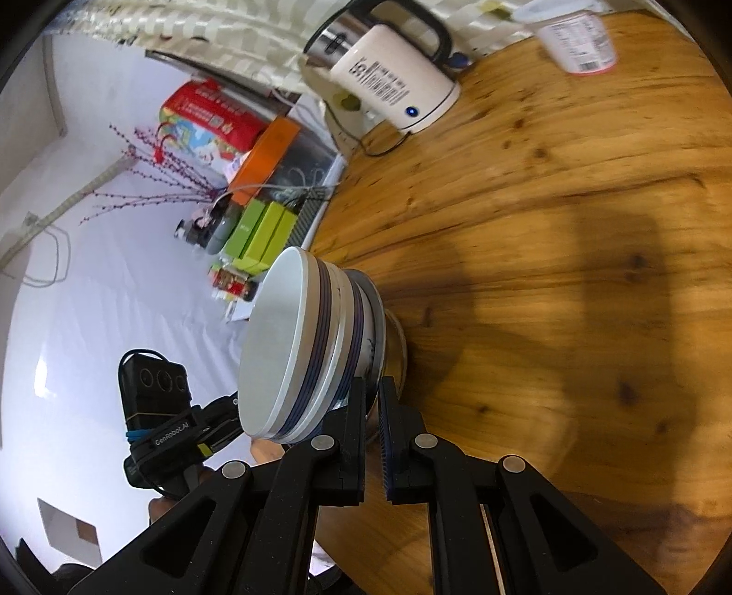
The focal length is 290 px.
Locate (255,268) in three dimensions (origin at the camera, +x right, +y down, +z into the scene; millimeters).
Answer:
(-284, -77, 691)

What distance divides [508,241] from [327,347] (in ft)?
0.540

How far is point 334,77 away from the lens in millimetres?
353

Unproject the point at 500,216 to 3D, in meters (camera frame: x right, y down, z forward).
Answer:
(0.113, -0.069, 0.214)

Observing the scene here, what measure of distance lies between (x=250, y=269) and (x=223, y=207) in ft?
0.626

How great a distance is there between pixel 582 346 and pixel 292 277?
0.588ft

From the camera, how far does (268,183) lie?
65.9 centimetres

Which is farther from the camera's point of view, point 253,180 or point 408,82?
point 253,180

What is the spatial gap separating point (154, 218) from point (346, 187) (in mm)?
973

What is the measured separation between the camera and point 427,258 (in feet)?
0.880

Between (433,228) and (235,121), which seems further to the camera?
(235,121)

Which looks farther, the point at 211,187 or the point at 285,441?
the point at 211,187

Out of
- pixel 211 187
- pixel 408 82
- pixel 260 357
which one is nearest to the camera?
pixel 260 357

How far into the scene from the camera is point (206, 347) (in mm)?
1092

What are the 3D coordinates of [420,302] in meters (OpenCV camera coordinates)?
(0.049, 0.004, 0.252)

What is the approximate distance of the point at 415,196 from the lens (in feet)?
1.088

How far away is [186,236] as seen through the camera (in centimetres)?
102.4

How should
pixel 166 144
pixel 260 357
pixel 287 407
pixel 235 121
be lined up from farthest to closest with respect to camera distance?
1. pixel 166 144
2. pixel 235 121
3. pixel 260 357
4. pixel 287 407

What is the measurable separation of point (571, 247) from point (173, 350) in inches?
51.64

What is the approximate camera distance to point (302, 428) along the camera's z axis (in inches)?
4.76

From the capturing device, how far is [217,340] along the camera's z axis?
1120 mm

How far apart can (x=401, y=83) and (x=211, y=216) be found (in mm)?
534

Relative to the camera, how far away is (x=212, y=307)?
1.114 metres
